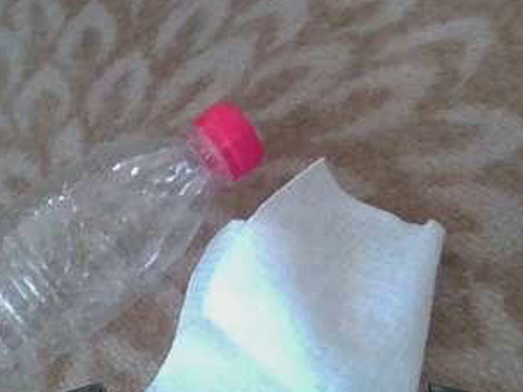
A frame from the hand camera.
Tell me if the pink-red cap would slide into a 6 cm opening without touching the sides. -> Yes
